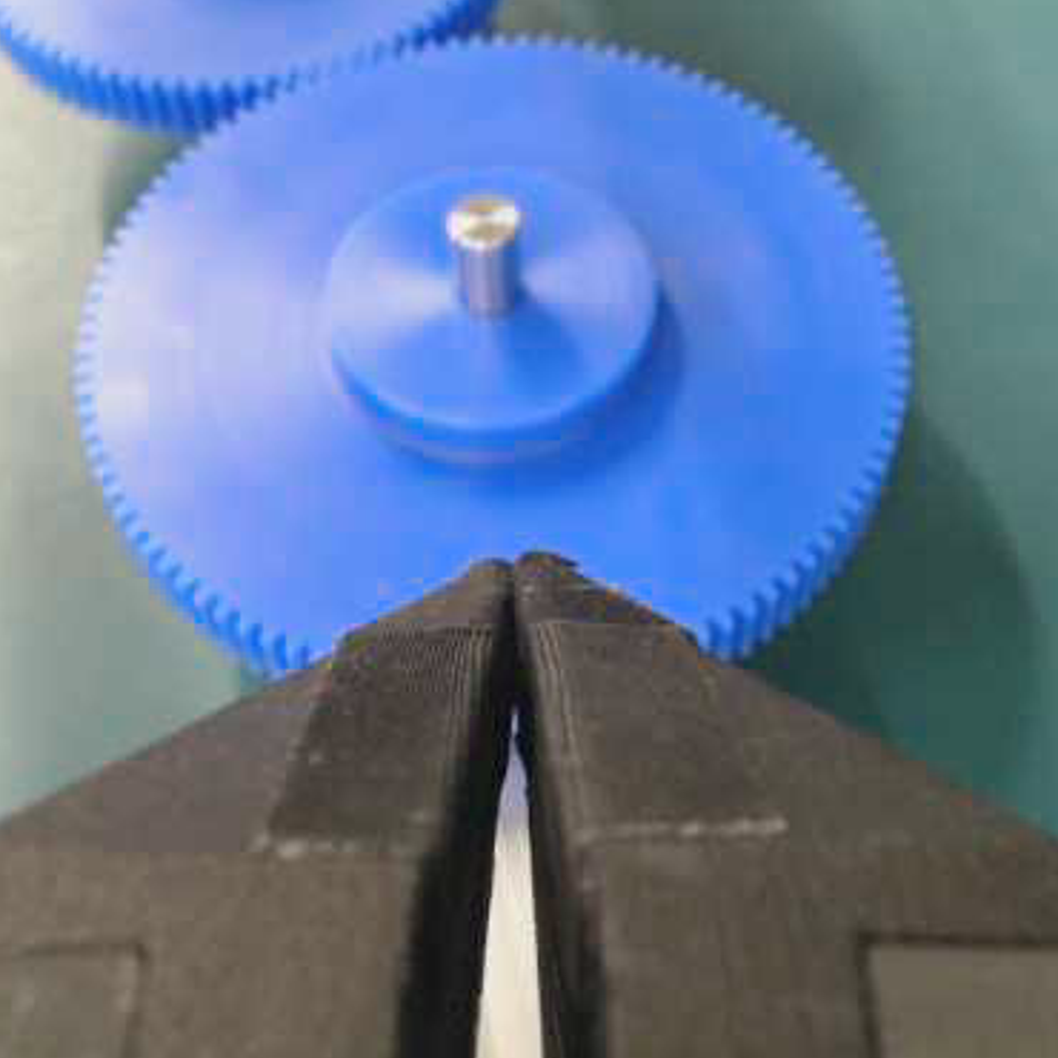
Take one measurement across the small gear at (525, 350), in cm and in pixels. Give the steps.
Real size ≈ 14.9 cm
Edge pixels: (78, 365), (906, 339)
Size in the image = sqrt((906 - 78)^2 + (365 - 339)^2) = 828 px
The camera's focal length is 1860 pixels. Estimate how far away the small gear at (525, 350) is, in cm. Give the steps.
Depth = focal length * real size / size in the image = 1860 * 14.9 / 828 = 33.5 cm
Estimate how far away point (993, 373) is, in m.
0.390
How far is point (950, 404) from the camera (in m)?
0.386
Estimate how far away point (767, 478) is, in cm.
32.1
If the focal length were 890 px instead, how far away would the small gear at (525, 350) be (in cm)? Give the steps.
Depth = focal length * real size / size in the image = 890 * 14.9 / 828 = 16.0 cm
